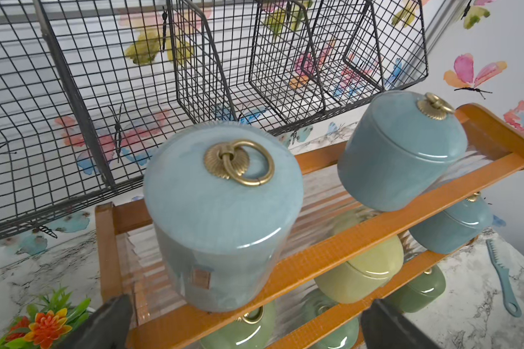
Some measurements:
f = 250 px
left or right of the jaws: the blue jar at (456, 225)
Right, no doubt.
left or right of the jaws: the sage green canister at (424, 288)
Right, no doubt.
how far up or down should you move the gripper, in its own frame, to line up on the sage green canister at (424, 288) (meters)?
The gripper should go 0.251 m down.
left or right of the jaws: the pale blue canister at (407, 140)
Right, no doubt.
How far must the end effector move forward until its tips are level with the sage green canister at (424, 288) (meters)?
0.209 m ahead.
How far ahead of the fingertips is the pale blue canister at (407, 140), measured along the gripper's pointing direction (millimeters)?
The pale blue canister at (407, 140): 110 mm.
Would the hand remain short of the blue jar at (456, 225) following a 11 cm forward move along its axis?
yes
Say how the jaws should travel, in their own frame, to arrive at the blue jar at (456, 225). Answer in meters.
Go 0.279 m right, 0.123 m down and 0.196 m forward.
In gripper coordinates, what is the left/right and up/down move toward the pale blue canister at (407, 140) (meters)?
Move 0.120 m right and 0.021 m up.
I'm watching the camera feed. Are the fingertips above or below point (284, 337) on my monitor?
The fingertips appear above point (284, 337) in the camera image.
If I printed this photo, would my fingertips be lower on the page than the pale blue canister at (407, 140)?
Yes.
